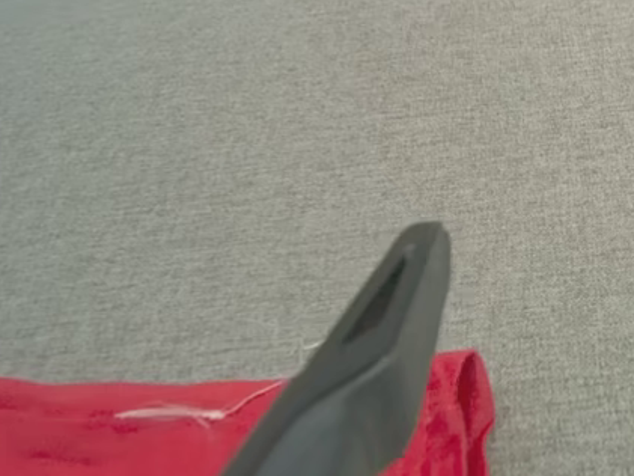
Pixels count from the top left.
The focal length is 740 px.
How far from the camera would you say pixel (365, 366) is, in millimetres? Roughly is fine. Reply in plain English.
Pixel (365, 366) is at a depth of 83mm.
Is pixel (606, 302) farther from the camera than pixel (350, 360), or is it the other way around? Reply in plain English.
Looking at pixel (606, 302) and pixel (350, 360), the one further back is pixel (606, 302).
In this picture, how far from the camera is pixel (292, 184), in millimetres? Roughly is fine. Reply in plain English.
The range from the camera to pixel (292, 184) is 245mm.
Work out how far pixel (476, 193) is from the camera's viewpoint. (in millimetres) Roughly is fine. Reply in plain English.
The z-distance from the camera to pixel (476, 193) is 218mm.
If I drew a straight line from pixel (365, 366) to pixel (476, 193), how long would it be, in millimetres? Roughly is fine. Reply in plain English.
The actual distance between pixel (365, 366) and pixel (476, 193) is close to 143mm.
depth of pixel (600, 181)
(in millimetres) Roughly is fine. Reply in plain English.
Pixel (600, 181) lies at roughly 205mm from the camera.
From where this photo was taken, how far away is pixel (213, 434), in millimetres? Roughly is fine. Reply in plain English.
In camera coordinates, pixel (213, 434) has a depth of 188mm.
